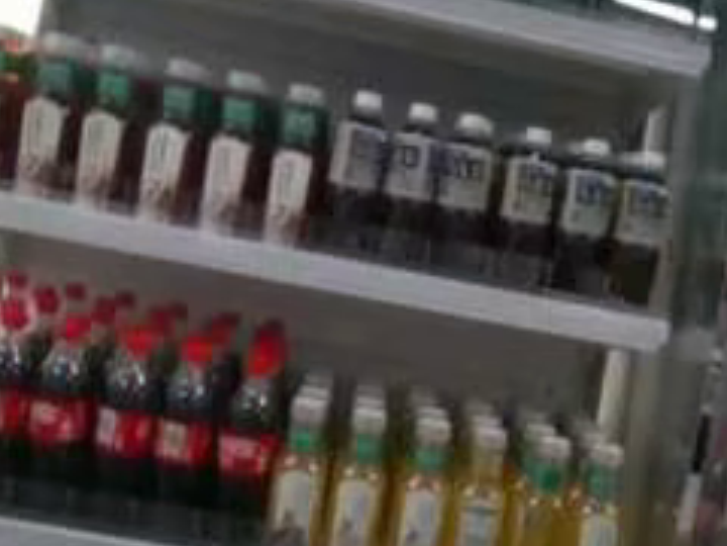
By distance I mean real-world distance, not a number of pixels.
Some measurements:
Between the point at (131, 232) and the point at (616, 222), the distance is 0.58 m.
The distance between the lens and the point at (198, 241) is 1.16 m.
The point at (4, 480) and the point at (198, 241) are 0.35 m apart.
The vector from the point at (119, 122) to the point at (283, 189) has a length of 0.20 m.
